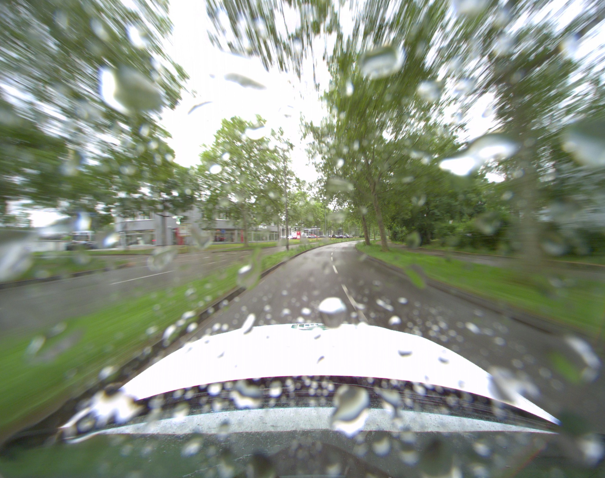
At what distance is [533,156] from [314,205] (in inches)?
2182

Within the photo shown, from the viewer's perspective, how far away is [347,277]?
8733mm

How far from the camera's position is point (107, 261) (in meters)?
12.1

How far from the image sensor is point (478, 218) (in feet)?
60.4

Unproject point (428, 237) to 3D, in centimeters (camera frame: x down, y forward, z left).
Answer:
(-6, 2939, -1582)

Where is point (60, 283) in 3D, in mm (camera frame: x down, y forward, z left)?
(1496, 7422, 8072)

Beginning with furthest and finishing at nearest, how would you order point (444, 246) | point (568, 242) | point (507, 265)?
point (444, 246) > point (568, 242) > point (507, 265)

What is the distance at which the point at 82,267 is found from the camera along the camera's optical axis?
10138 millimetres

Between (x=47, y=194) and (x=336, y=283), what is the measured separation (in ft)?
98.2

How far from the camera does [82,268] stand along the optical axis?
397 inches

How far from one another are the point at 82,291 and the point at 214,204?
25974 mm

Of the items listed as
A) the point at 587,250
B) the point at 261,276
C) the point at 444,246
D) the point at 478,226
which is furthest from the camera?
the point at 444,246

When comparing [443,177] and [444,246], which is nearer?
[443,177]

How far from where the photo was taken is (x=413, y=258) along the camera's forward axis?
43.8 ft

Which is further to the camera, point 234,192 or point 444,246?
point 234,192

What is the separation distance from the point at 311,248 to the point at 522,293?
1035 inches

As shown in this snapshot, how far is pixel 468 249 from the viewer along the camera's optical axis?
18.5m

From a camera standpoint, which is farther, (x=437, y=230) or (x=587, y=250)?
(x=437, y=230)

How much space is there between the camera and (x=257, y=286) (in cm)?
700

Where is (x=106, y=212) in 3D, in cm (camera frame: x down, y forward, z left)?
(-334, 3111, 2747)

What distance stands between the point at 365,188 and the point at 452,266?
57.0ft

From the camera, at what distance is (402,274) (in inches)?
380

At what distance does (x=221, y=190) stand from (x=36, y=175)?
16.8 meters
